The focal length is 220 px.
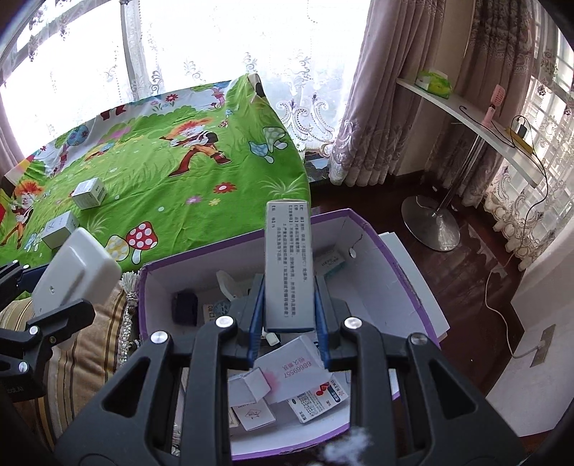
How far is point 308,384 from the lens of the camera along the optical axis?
0.205m

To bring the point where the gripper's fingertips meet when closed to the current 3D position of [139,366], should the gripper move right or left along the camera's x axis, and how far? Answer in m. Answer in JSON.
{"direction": "left", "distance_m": 0.050}

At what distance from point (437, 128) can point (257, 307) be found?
58.73 inches

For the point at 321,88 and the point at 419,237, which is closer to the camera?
the point at 321,88

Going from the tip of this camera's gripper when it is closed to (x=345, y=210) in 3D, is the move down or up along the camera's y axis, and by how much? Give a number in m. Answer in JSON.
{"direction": "up", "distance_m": 0.054}

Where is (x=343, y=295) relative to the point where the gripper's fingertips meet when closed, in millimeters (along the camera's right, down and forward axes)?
(85, 83, 209)

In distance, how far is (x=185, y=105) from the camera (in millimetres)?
561

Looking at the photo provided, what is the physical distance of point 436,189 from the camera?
134.3 cm

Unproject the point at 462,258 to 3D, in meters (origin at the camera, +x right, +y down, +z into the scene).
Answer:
(1.015, 0.215, 1.001)

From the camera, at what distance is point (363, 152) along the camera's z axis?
0.974 meters

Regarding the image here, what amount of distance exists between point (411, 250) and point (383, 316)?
0.890 metres

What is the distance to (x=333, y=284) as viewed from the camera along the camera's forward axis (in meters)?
0.350

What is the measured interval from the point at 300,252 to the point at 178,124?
578 mm

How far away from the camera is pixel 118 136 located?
48.6 cm

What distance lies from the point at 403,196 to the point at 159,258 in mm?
1366

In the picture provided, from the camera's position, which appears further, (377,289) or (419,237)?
(419,237)

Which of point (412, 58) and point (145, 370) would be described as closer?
point (145, 370)

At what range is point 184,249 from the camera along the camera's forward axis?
0.846 feet

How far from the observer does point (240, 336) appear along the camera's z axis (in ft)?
0.232

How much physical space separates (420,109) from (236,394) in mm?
1289

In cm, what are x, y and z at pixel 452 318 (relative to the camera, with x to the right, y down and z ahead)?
(78.8, 46.5, 78.3)

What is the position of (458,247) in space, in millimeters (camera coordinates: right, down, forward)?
(1016, 154, 1051)

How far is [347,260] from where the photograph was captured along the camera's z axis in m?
0.356

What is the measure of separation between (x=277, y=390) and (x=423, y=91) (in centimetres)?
95.2

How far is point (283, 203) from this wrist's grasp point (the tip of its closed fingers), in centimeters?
4.8

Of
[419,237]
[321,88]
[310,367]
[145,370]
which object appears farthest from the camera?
[419,237]

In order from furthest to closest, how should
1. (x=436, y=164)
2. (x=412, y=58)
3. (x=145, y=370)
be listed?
(x=436, y=164), (x=412, y=58), (x=145, y=370)
